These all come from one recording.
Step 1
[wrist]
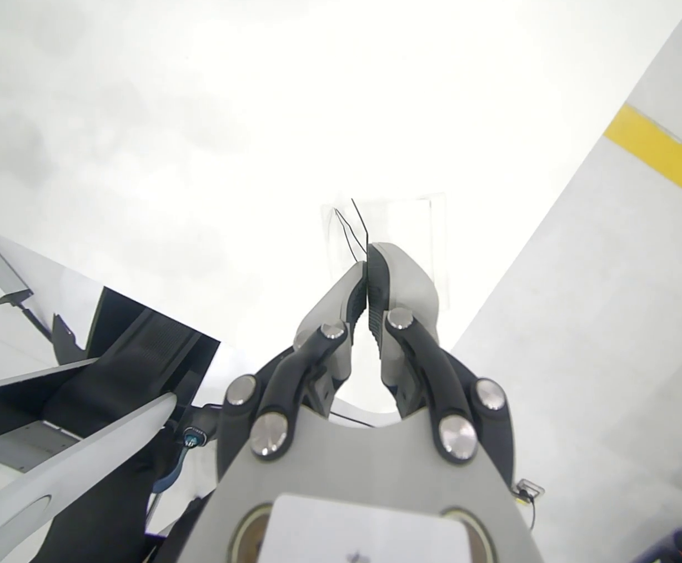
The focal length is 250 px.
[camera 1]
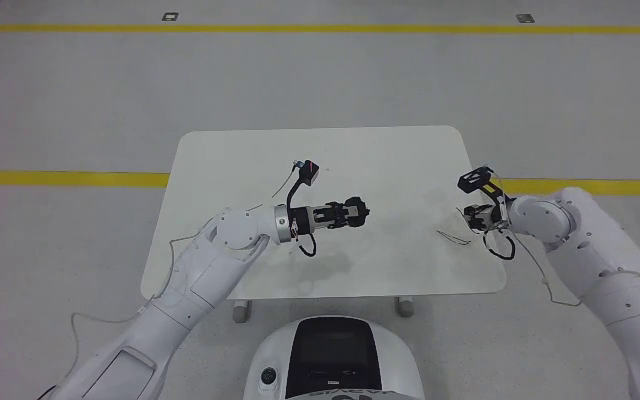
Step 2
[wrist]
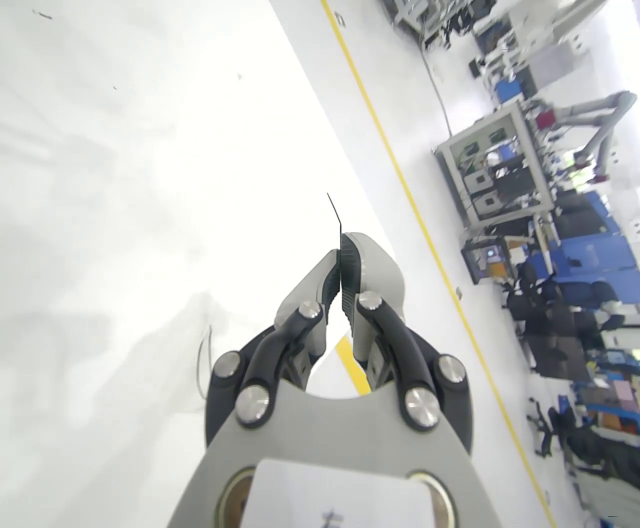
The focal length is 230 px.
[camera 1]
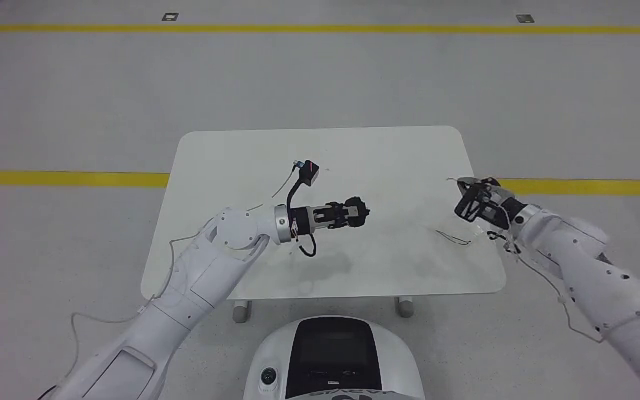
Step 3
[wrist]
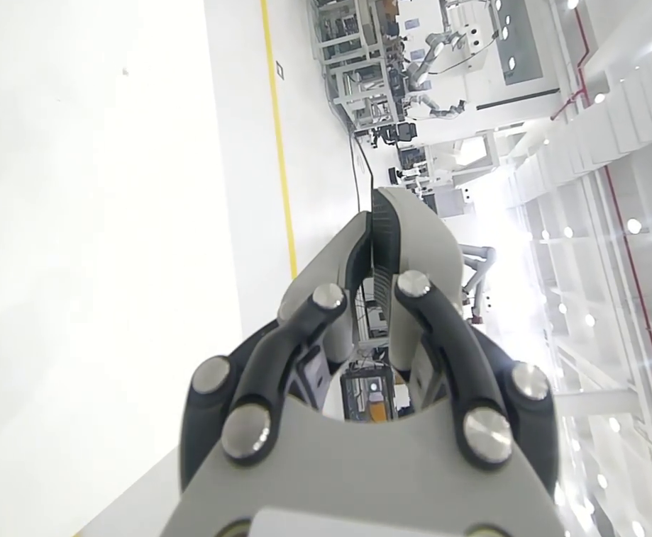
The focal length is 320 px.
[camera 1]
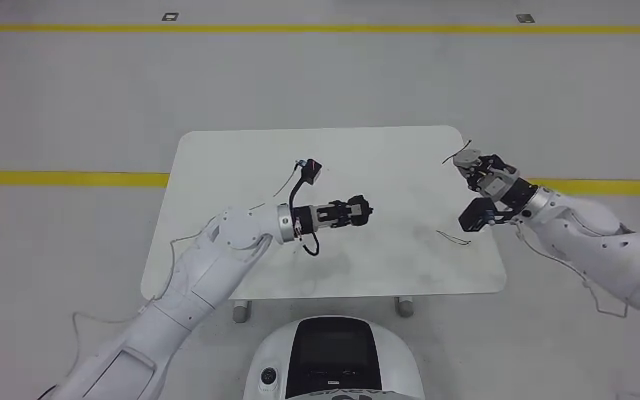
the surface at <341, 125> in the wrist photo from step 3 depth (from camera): 421 cm
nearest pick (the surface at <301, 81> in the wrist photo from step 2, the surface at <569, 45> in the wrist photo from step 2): the surface at <301, 81> in the wrist photo from step 2
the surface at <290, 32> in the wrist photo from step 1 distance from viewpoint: 18 cm
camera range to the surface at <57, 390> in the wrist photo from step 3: 35 cm
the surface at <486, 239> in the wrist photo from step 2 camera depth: 271 cm
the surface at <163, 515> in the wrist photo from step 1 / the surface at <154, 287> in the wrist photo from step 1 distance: 184 cm
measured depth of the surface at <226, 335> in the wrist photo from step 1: 28 cm
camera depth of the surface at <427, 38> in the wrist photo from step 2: 353 cm
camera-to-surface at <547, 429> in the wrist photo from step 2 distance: 290 cm
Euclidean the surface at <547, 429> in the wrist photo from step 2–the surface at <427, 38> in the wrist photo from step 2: 585 cm
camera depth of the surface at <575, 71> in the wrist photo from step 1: 16 cm
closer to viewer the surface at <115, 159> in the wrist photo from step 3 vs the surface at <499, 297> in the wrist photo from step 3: the surface at <115, 159> in the wrist photo from step 3
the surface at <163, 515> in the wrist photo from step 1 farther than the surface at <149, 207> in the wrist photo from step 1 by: 125 cm
